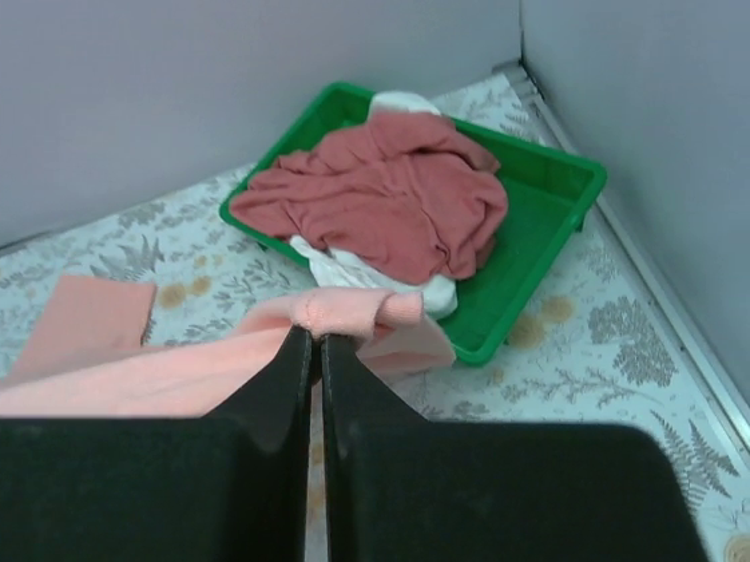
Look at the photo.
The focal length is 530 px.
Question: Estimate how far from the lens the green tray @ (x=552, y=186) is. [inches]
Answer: ~22.5 in.

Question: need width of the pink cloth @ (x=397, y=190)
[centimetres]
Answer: ~16.9 cm.

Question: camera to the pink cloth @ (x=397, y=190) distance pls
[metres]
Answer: ~0.575 m.

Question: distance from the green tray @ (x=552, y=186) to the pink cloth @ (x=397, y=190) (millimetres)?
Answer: ~170 mm.

